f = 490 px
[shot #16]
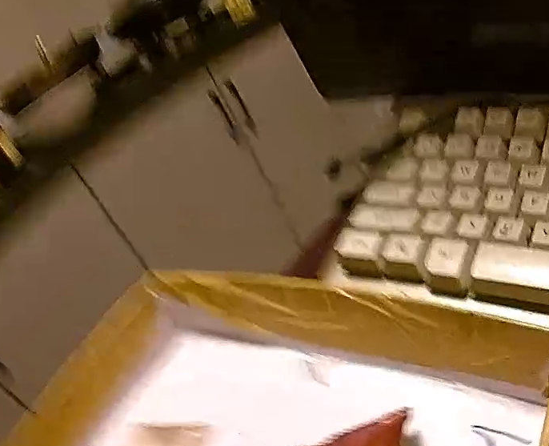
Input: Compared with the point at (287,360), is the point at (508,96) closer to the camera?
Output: no
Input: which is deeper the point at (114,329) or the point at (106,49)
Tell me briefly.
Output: Farther: the point at (106,49)
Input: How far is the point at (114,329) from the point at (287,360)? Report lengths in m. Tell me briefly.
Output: 0.102 metres
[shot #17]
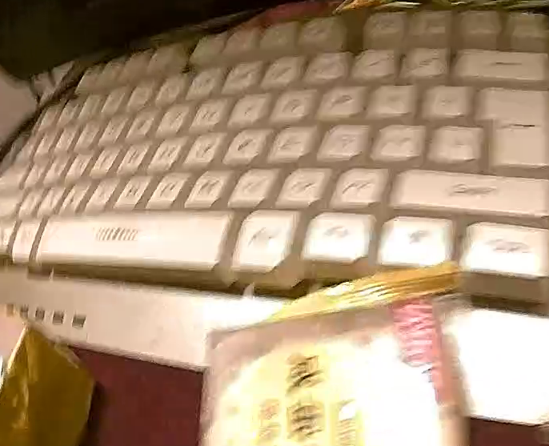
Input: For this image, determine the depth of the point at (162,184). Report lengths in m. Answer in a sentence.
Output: Its depth is about 0.192 metres.
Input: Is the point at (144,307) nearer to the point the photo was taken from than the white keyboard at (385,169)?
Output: no
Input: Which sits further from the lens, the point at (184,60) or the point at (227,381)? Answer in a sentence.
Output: The point at (184,60) lies farther out.
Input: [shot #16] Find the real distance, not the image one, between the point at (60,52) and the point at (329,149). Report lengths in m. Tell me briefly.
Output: Estimated: 0.760 metres.
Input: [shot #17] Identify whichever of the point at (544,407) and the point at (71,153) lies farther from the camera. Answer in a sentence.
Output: The point at (71,153) is further away.
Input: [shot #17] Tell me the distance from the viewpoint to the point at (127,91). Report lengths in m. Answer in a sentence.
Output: The camera is 0.241 metres from the point at (127,91).
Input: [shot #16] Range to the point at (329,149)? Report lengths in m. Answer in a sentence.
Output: That's 1.379 metres.
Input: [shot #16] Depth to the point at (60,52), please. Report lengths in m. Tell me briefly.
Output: Roughly 1.036 metres from the viewpoint.
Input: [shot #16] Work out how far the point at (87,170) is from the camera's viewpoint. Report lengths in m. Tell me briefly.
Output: Roughly 0.911 metres.
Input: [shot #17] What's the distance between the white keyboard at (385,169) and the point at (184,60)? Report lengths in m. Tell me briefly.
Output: ~0.130 metres
